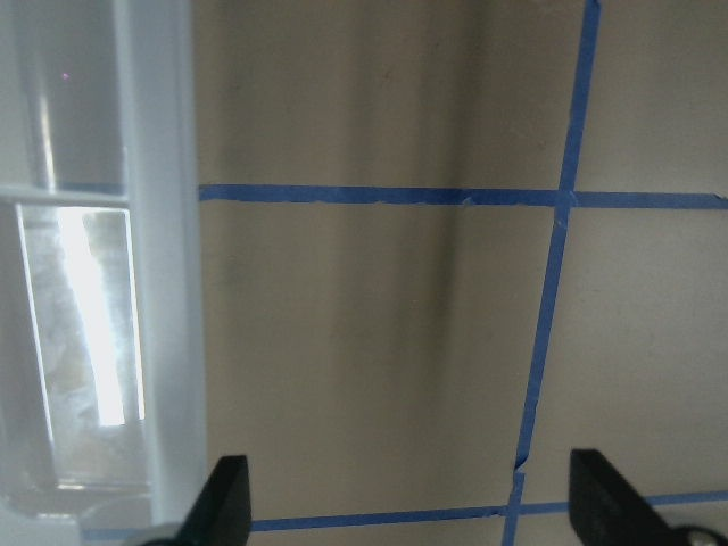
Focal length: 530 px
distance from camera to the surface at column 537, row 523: 41.5 cm
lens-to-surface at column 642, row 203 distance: 33.5 cm
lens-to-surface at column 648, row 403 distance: 38.9 cm
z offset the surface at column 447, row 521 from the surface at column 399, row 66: 11.2 cm
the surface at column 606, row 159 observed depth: 32.3 cm
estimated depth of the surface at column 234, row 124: 29.1 cm
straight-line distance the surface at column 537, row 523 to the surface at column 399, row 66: 35.4 cm
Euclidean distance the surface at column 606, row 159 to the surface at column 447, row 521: 28.4 cm
